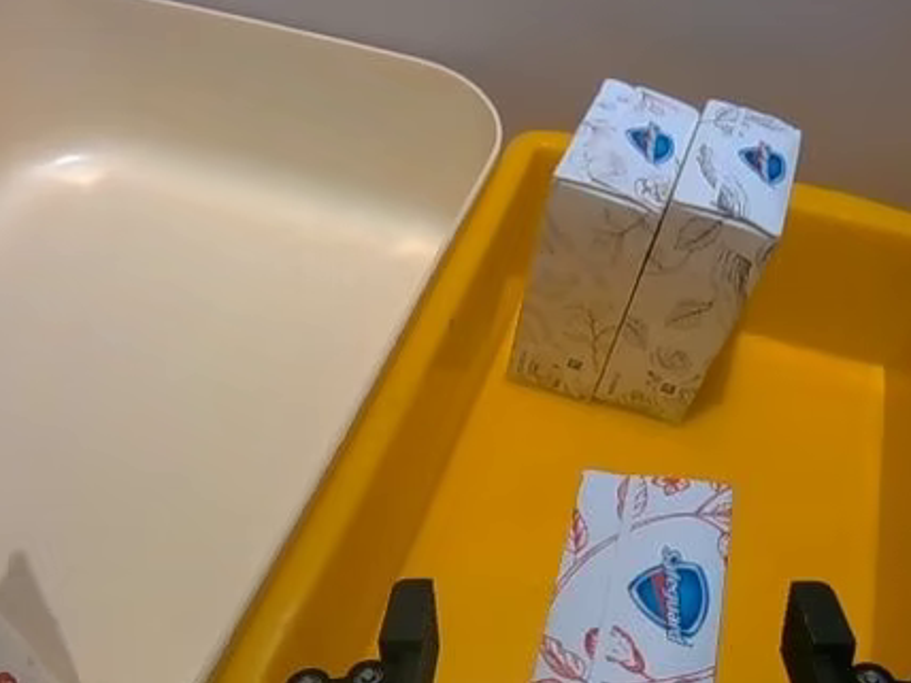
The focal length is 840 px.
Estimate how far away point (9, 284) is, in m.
0.35
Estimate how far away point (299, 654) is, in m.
0.20
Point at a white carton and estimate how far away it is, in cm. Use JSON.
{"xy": [622, 162], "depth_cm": 25.7}
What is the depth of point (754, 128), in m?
0.27
